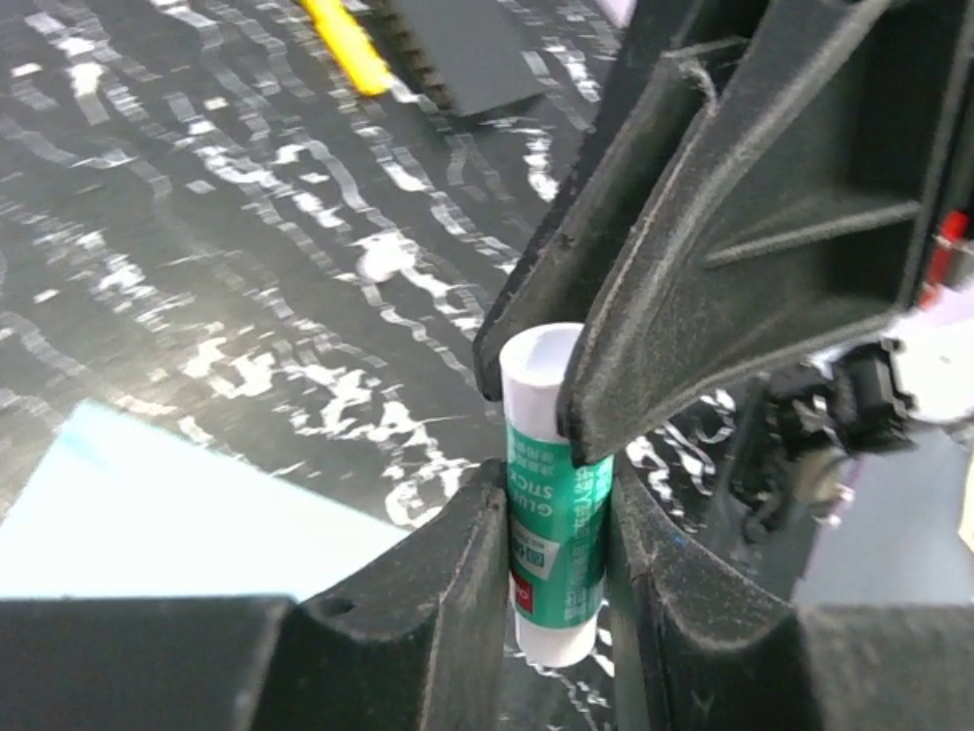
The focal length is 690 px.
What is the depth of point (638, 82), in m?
0.116
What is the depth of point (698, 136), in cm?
10.6
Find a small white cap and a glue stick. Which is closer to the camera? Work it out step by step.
Small white cap: pixel (554, 648), depth ≈ 14.3 cm
Glue stick: pixel (558, 495), depth ≈ 11.9 cm
Depths: 11.9 < 14.3
Closer to the camera: glue stick
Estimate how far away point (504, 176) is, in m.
0.538
